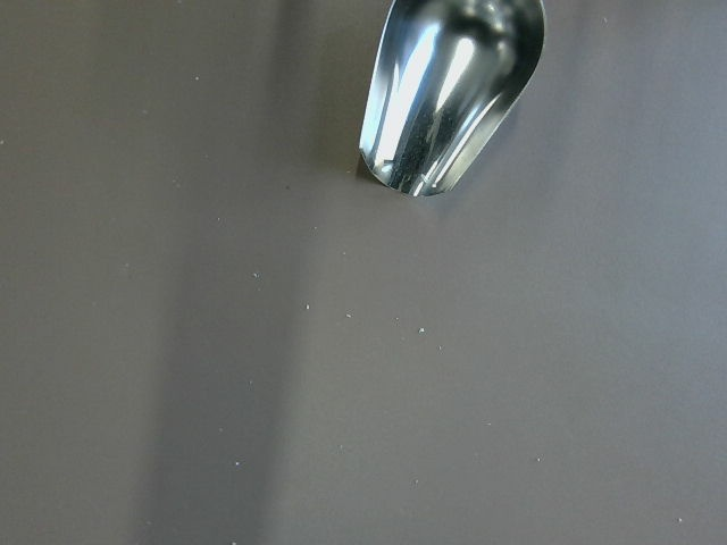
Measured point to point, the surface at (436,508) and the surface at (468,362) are 0.105 m apart.
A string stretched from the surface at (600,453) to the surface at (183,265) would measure 0.320 m.
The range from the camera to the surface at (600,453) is 0.368 m.
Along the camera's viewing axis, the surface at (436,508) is 0.369 m out.
